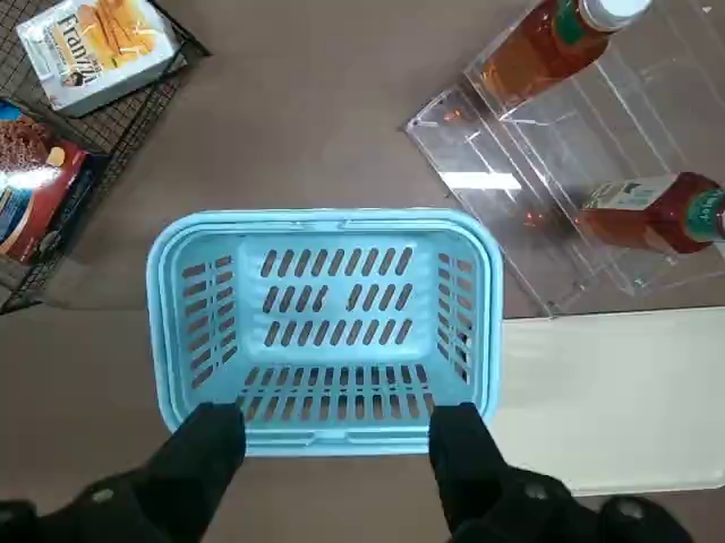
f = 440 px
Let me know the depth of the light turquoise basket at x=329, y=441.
Depth: 426 mm.
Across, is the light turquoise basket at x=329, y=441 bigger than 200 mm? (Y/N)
Y
